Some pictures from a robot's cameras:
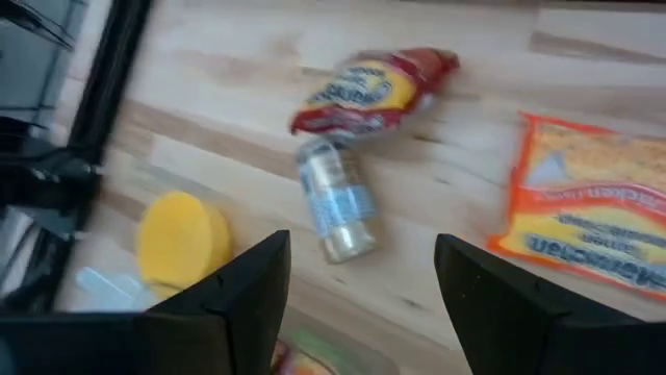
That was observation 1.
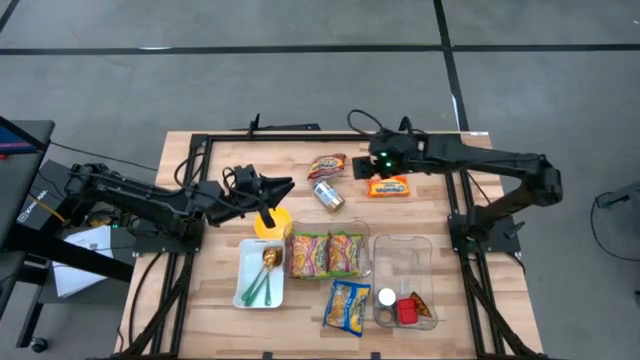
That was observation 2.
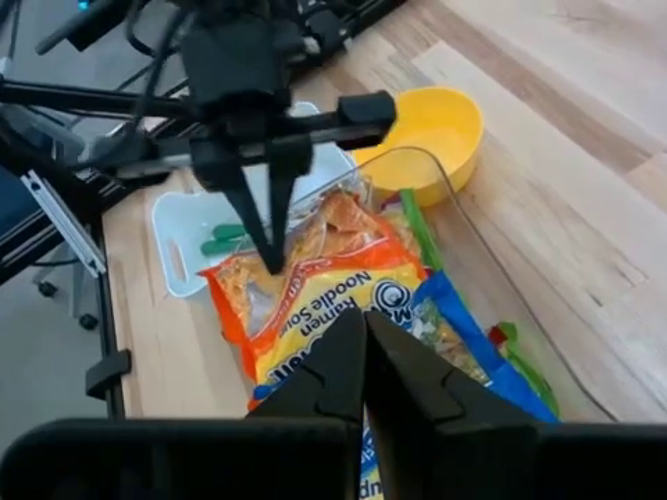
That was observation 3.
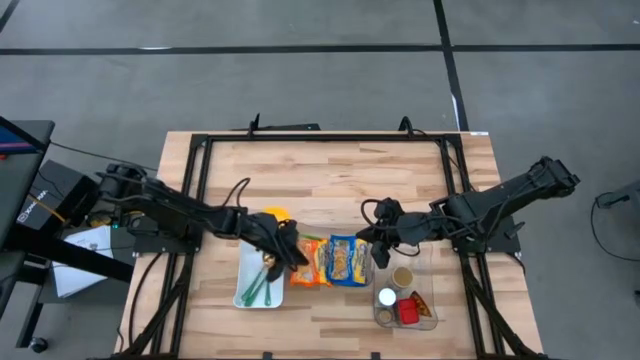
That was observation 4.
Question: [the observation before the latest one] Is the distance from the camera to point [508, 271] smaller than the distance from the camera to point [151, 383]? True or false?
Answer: true

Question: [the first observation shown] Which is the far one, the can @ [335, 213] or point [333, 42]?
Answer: point [333, 42]

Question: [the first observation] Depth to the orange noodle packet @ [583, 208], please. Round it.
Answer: roughly 25cm

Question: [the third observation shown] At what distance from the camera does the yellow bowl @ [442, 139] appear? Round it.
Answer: roughly 42cm

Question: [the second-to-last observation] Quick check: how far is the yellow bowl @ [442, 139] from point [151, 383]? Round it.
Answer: roughly 37cm

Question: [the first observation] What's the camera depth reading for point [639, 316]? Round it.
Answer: roughly 25cm

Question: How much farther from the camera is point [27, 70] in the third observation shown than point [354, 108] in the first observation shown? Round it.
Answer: 290cm

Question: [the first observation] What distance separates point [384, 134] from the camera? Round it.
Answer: roughly 35cm

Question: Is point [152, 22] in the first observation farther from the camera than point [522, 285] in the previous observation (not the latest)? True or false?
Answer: true

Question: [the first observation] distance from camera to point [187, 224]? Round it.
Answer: roughly 39cm

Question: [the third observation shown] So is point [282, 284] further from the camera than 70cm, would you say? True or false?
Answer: false

